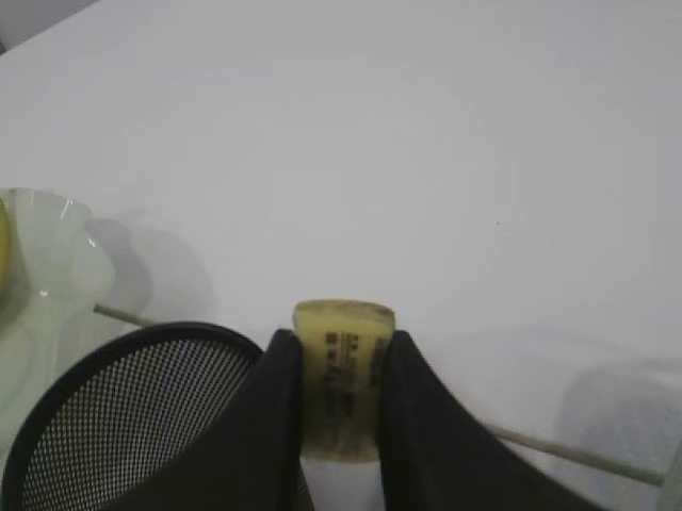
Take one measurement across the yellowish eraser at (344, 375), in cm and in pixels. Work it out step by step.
True span: about 3.4 cm
Edge pixels: (344, 299), (344, 461)
Span in pixels = 461 - 299 = 162 px
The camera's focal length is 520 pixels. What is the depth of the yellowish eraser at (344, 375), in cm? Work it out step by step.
Depth = focal length * true span / span in pixels = 520 * 3.4 / 162 = 10.9 cm
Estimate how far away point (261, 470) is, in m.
0.068
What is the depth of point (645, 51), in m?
0.491
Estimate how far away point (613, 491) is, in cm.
22.3
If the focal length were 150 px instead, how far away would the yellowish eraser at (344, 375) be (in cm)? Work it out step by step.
Depth = focal length * true span / span in pixels = 150 * 3.4 / 162 = 3.1 cm
